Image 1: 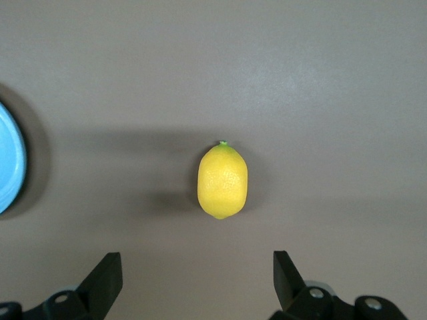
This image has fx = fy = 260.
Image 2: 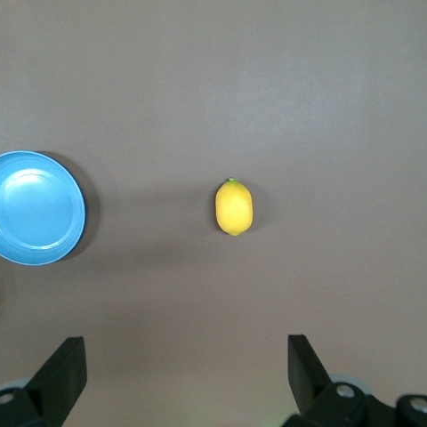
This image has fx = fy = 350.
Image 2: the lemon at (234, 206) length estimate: 9.2 cm.
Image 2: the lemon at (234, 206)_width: 6.2 cm.
